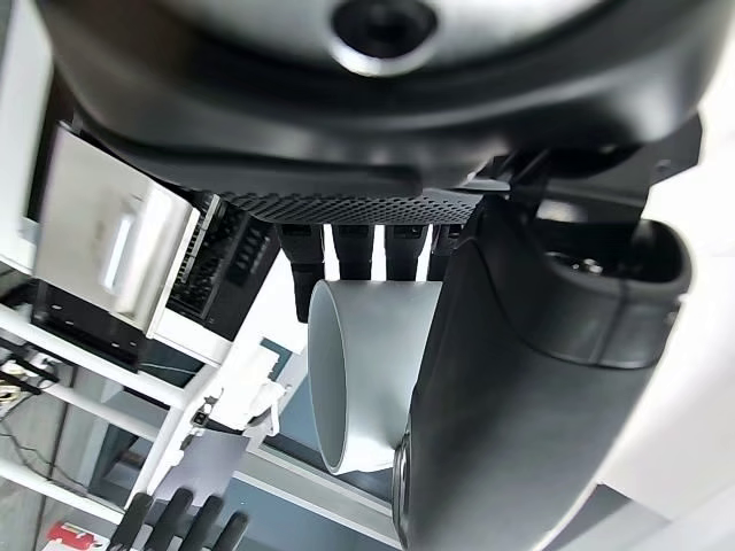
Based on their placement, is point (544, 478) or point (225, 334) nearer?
point (544, 478)

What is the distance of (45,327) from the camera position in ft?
2.73

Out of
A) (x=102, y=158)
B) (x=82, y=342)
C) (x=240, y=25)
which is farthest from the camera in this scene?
(x=82, y=342)

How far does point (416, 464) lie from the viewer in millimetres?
88

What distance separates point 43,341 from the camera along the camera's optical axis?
2.710 ft

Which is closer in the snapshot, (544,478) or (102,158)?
(544,478)

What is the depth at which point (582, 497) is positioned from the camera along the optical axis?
7.2 cm

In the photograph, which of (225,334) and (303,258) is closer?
(303,258)

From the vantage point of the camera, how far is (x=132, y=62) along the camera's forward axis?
0.04m

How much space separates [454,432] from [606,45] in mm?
64

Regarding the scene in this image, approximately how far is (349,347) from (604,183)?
9.7 centimetres

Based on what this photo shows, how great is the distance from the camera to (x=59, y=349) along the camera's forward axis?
834 mm

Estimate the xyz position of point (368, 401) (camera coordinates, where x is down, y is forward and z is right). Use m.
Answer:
(0.041, 0.126, -0.006)

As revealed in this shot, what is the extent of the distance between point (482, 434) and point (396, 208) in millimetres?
79

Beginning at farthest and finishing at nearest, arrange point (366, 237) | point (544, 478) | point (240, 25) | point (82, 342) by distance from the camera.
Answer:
point (82, 342) > point (366, 237) > point (544, 478) > point (240, 25)

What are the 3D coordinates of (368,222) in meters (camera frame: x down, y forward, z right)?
(-0.025, 0.129, -0.006)

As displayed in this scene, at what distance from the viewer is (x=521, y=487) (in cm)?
6.8

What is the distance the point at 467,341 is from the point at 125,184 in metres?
0.80

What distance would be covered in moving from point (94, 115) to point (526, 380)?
0.08m

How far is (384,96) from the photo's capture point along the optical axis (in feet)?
0.15

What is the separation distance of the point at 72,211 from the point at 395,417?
832mm

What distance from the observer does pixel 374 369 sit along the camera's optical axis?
0.419 feet

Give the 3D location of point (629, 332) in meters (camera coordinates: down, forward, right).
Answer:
(0.006, 0.048, 0.034)
